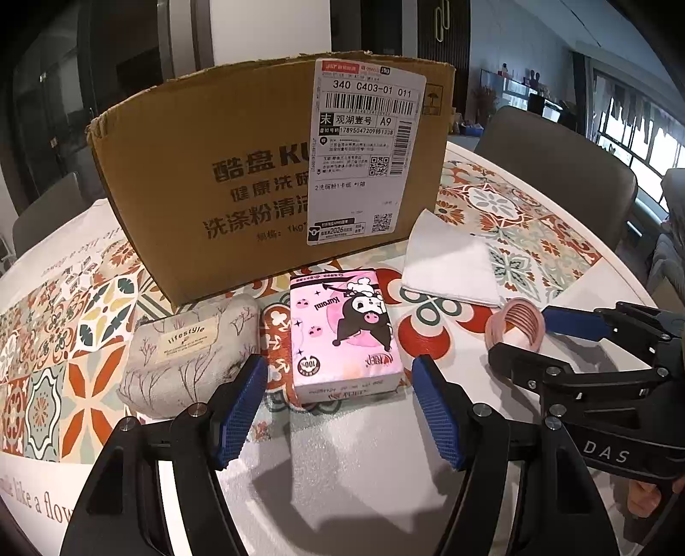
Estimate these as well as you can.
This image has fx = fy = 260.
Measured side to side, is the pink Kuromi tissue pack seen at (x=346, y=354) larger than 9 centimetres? no
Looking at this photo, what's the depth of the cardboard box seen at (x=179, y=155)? ~10.5 centimetres
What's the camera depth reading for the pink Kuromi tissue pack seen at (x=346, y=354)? ~11.7 centimetres
